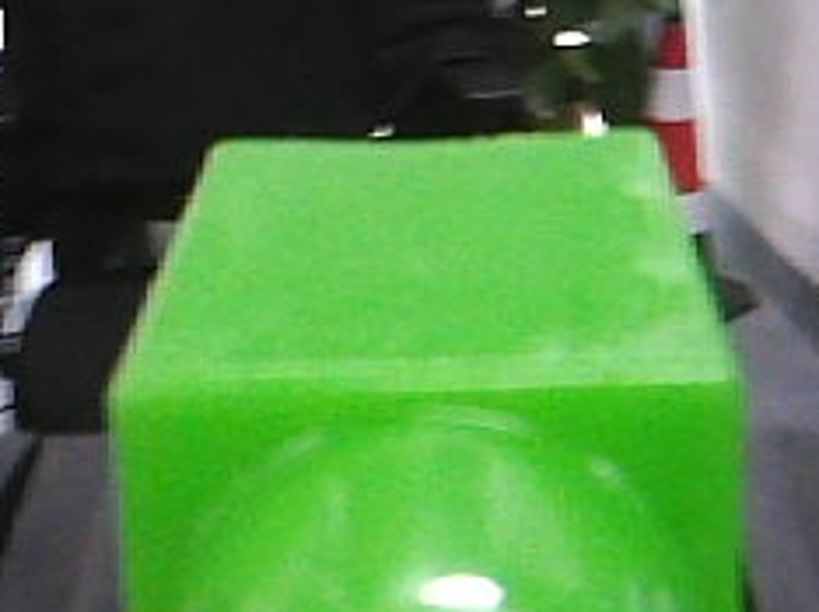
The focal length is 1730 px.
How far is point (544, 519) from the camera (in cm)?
8.3
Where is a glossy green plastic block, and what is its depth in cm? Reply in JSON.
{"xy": [425, 400], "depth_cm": 8.7}
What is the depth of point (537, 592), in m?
0.078
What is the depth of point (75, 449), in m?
0.116
